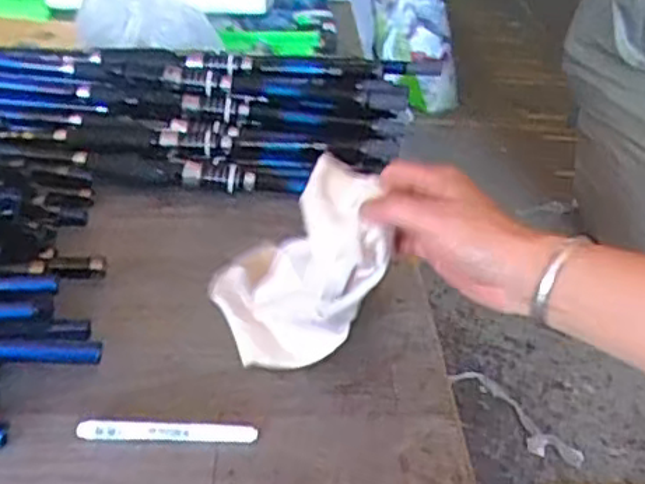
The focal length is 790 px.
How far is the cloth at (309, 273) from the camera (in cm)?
60.1
